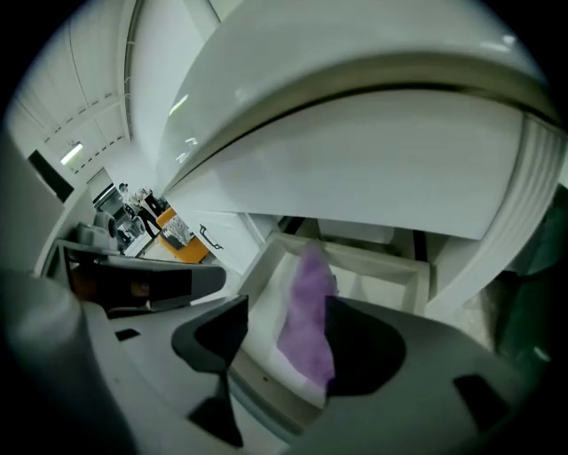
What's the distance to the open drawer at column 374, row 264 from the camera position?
That's 15.2 centimetres.

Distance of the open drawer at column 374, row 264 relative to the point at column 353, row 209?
The distance is about 10.4 centimetres.

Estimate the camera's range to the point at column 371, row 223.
Approximately 9.6 centimetres.

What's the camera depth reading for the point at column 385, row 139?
That's 5.3 centimetres.

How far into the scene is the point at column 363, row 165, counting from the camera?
6.9 centimetres from the camera.

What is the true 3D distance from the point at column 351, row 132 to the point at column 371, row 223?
About 6.8 centimetres, straight-line.

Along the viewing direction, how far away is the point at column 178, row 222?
84.0 centimetres.

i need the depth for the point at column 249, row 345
Around 18.2 centimetres.

